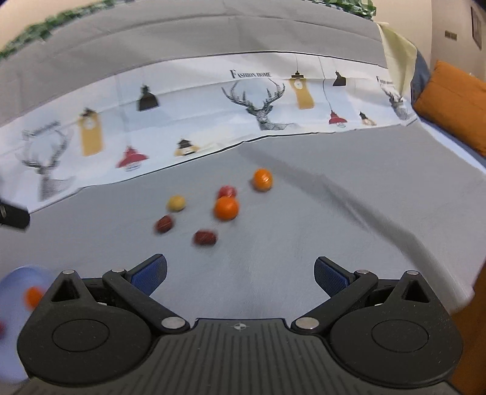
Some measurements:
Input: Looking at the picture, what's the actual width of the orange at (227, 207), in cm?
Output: ~3.7 cm
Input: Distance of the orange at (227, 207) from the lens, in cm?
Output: ~34.0 cm
